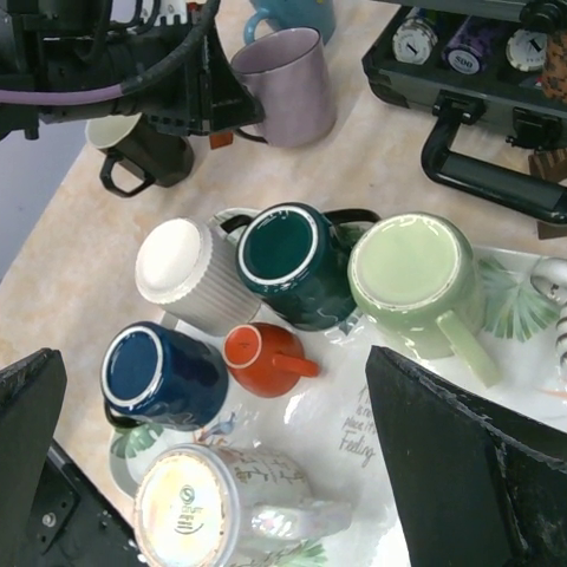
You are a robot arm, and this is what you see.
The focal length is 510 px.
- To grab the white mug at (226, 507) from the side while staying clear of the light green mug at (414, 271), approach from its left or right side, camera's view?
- left
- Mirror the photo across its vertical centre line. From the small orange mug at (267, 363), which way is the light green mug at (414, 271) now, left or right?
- left
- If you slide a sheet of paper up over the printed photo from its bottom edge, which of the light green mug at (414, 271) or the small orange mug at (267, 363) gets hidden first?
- the small orange mug
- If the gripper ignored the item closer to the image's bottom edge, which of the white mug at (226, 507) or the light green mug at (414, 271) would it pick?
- the light green mug
